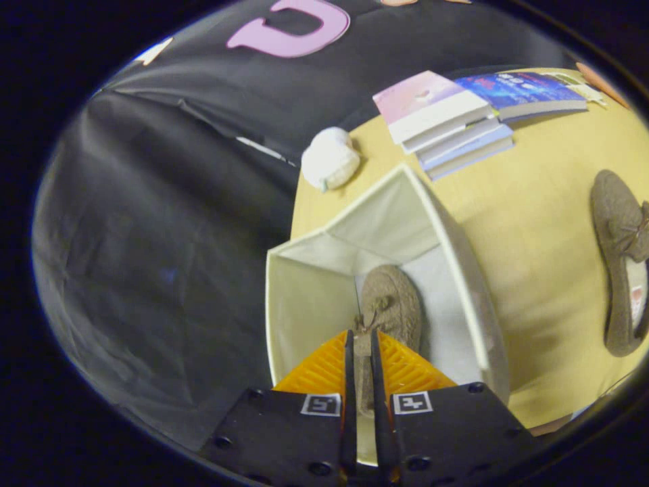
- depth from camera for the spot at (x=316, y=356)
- About 10.7 centimeters.
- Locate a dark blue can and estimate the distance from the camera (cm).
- I can't spot any dark blue can.
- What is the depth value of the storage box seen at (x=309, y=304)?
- The camera is 27.3 centimeters from the storage box seen at (x=309, y=304).
